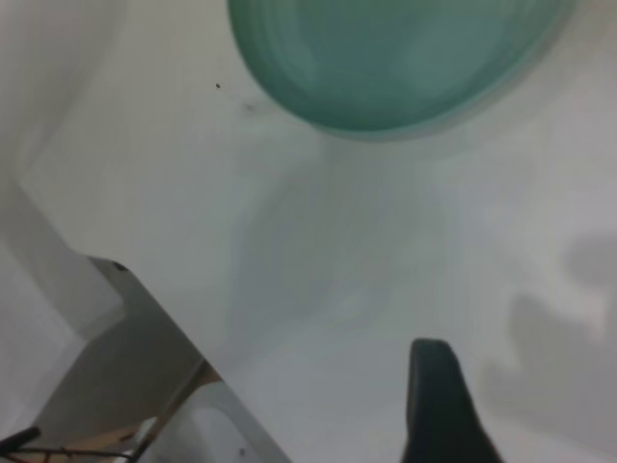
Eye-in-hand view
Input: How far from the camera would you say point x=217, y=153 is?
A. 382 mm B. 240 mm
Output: A
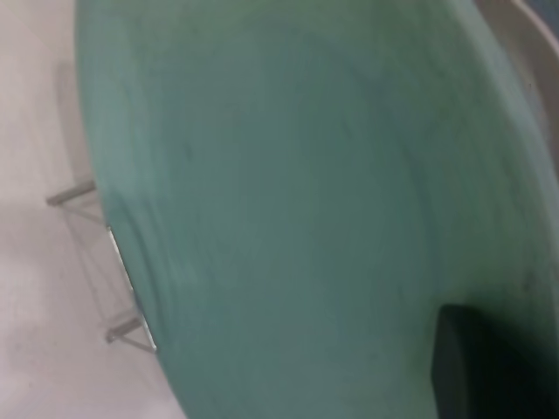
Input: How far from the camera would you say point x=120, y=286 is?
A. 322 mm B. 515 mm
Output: A
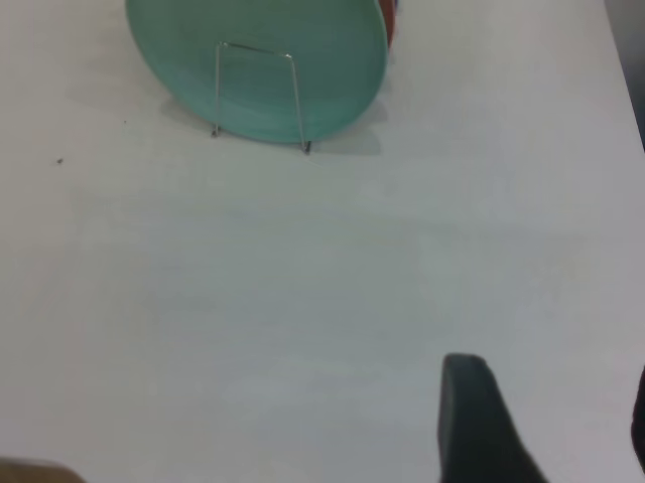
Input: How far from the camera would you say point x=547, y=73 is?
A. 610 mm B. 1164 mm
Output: A
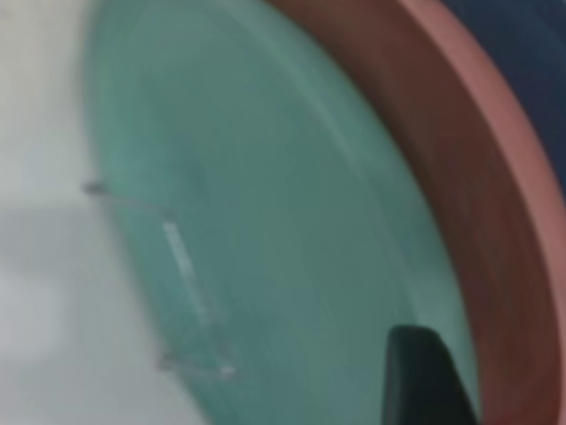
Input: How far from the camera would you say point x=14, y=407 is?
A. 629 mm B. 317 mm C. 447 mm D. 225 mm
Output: B
